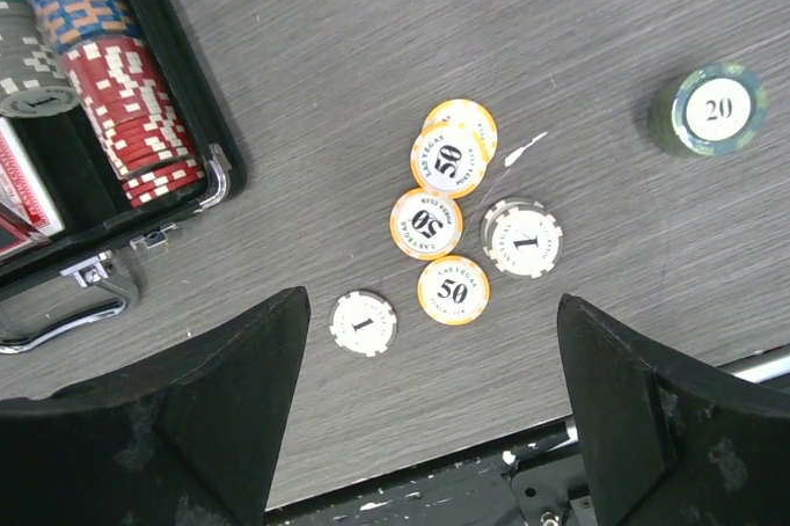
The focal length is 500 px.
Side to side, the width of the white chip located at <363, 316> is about 0.04 metres.
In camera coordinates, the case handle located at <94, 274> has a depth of 0.27 metres.
